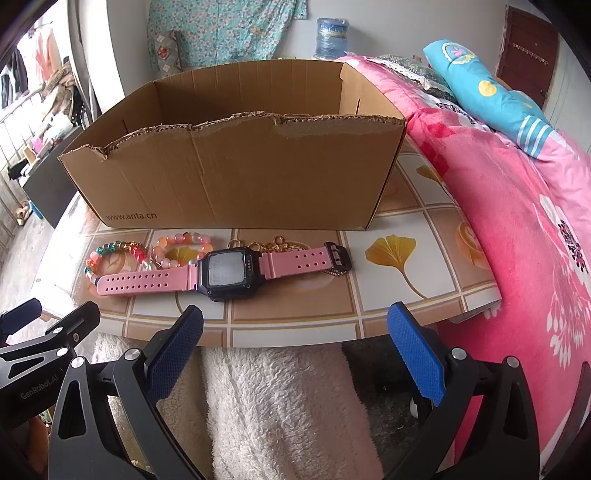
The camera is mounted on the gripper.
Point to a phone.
I can't answer that: there isn't a phone in the photo.
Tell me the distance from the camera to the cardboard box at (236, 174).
15.4 centimetres
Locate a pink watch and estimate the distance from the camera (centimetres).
(225, 273), 16.8 centimetres
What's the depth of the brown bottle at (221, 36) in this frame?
I can't tell, because I don't see any brown bottle.
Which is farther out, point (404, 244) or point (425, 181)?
point (425, 181)
